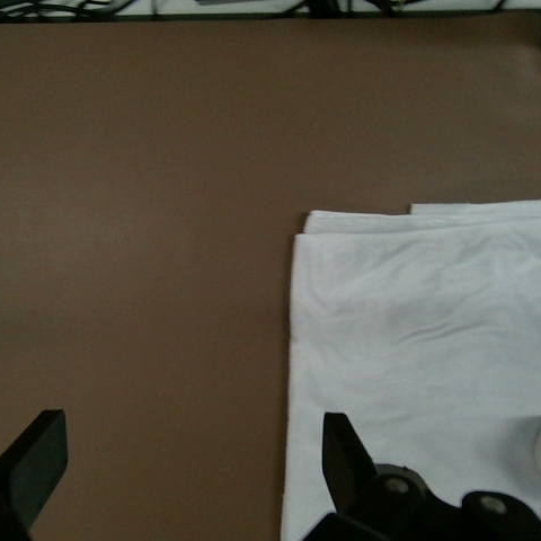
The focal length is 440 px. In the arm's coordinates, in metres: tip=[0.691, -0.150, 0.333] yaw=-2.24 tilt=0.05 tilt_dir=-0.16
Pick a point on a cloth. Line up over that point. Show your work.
Cloth: pixel (422, 338)
Going straight down, the gripper lands at: (220, 315)
Error right in the image ≈ 0.227 m
Error up in the image ≈ -0.029 m
Image right, in the arm's axes = (cos(yaw), sin(yaw)) = (cos(-2.24), sin(-2.24)) = (-0.620, -0.784)
Image up, in the arm's axes = (-sin(yaw), cos(yaw)) = (0.784, -0.620)
Move = error right · image right + error up · image up = 0.227 · (-0.620, -0.784) + (-0.029) · (0.784, -0.620) = (-0.163, -0.160) m
Goal = tip + move = (0.691, -0.150) + (-0.163, -0.160) = (0.528, -0.310) m
Length of the move = √((-0.163)² + (-0.160)²) = 0.228 m
Lined up before the move (within 0.02 m)? 0.228 ≥ 0.02, so no
